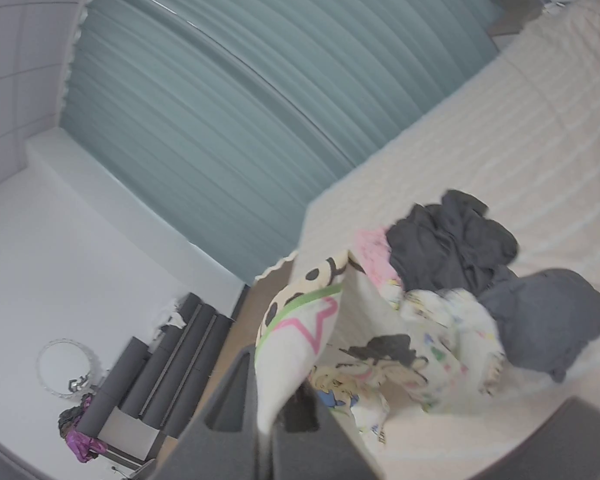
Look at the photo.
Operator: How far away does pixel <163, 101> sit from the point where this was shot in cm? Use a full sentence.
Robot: The estimated depth of pixel <163, 101> from the camera is 131 cm.
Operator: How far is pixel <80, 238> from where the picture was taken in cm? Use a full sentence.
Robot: The z-distance from the camera to pixel <80, 238> is 156 cm.
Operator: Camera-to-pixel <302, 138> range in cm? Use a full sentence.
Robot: The distance from the camera to pixel <302, 138> comes out to 143 cm.
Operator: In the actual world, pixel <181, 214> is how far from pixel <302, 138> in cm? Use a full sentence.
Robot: The actual distance between pixel <181, 214> and pixel <302, 138> is close to 138 cm.
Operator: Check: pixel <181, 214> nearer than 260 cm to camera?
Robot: Yes
